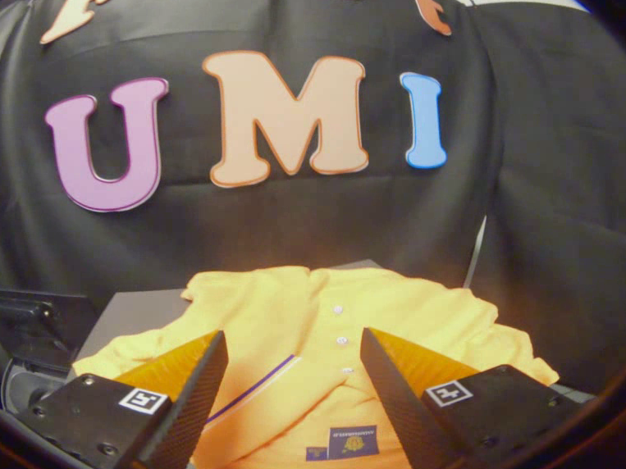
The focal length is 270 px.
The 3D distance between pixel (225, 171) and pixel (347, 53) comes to 394 millimeters.
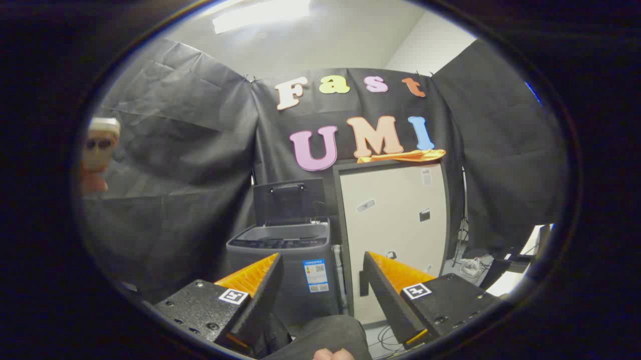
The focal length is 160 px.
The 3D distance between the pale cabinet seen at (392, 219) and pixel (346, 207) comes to 125 millimeters.
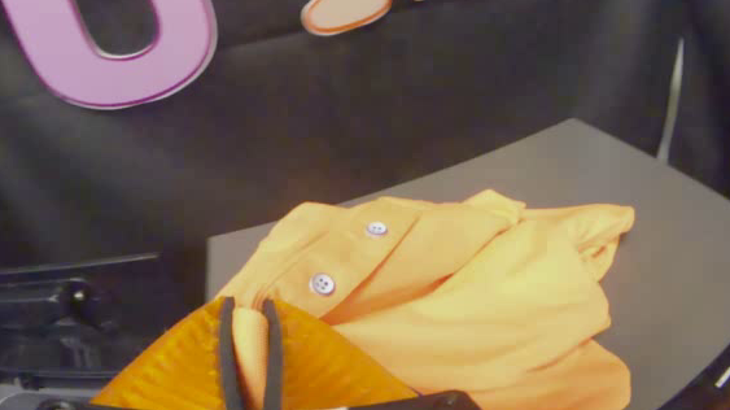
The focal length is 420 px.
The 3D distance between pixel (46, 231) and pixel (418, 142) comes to 554 millimeters.
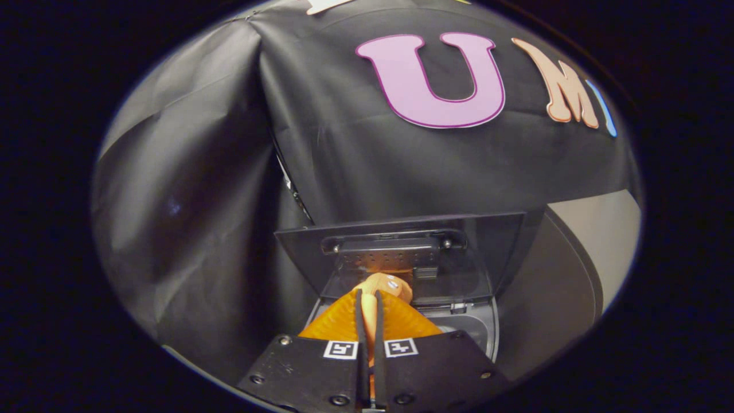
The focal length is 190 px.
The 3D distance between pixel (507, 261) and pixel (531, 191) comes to 266 millimeters.
